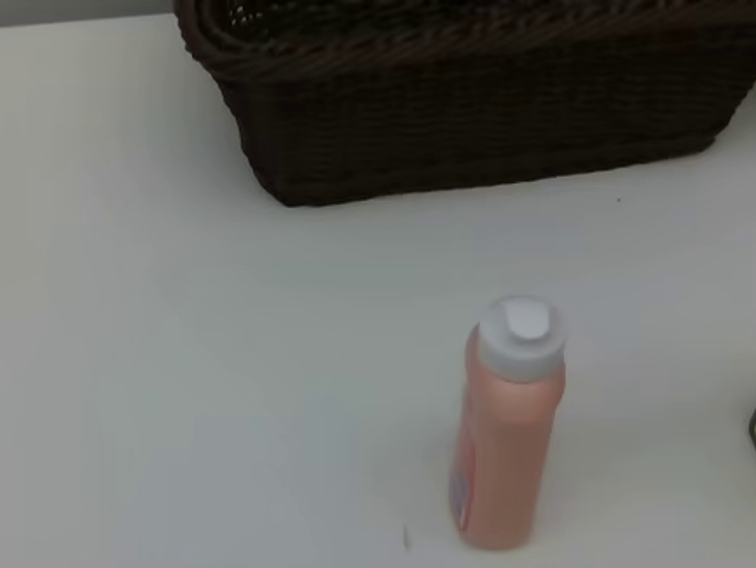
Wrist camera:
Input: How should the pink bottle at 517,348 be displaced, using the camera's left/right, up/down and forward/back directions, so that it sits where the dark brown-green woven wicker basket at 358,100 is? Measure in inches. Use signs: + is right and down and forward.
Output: (-1.8, -5.1, 6.4)
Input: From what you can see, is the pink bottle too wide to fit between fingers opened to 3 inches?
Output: no
